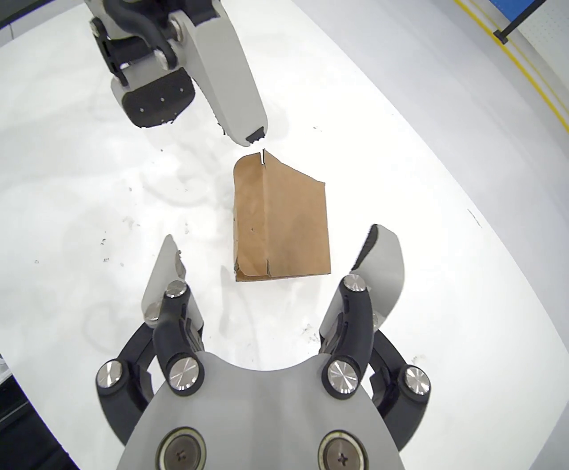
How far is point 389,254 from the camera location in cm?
9.1

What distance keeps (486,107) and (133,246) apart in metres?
2.160

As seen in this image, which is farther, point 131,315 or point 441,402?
point 441,402

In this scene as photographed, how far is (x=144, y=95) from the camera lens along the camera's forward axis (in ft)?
0.511

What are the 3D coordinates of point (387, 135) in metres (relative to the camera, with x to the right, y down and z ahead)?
(0.174, -0.140, 0.313)

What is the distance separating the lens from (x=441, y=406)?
246 millimetres

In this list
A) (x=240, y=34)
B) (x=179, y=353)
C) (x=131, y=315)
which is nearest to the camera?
(x=179, y=353)

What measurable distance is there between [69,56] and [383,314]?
1.538 feet

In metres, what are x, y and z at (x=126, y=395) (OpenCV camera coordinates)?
(-0.045, 0.052, 0.063)

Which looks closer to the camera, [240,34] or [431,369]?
[431,369]

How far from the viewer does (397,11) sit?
138.7 centimetres

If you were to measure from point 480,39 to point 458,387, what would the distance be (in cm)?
261.7

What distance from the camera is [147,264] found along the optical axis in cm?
23.6

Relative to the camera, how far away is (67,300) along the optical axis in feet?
0.715

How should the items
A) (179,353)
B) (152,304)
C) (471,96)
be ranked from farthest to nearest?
(471,96), (152,304), (179,353)

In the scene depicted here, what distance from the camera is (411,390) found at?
6.5 centimetres

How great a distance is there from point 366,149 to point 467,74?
192.6cm

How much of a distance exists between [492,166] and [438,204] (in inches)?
60.23

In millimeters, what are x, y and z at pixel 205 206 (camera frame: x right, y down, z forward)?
(-82, -26, 258)

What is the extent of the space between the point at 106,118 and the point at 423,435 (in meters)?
0.564

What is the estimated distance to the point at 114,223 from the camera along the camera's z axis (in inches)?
9.44

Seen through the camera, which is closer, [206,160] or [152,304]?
[152,304]

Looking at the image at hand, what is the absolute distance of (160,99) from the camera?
165mm
